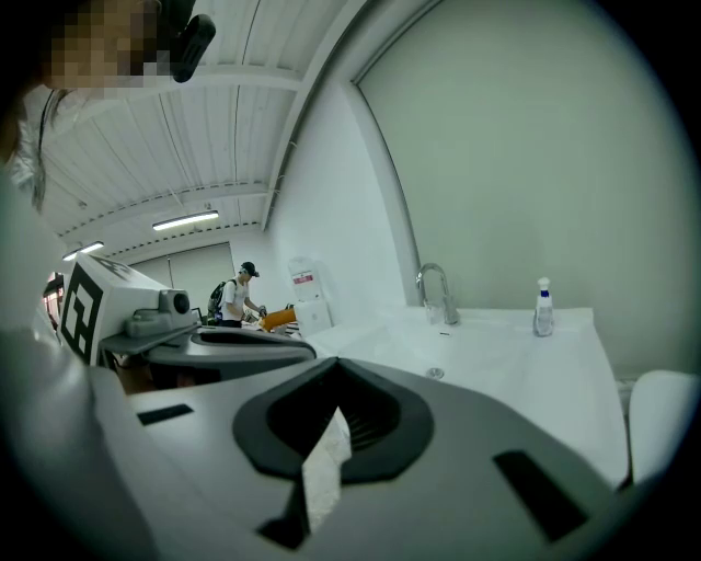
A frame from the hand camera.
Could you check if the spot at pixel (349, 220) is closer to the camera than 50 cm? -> No.
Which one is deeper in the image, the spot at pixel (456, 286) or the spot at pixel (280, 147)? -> The spot at pixel (280, 147).
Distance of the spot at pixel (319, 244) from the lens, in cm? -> Approx. 150.3 cm.
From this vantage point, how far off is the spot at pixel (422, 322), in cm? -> Approx. 66.1 cm.
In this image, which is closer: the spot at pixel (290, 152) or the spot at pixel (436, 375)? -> The spot at pixel (436, 375).
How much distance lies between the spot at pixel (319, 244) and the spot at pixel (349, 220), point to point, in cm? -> Approx. 53.1 cm.
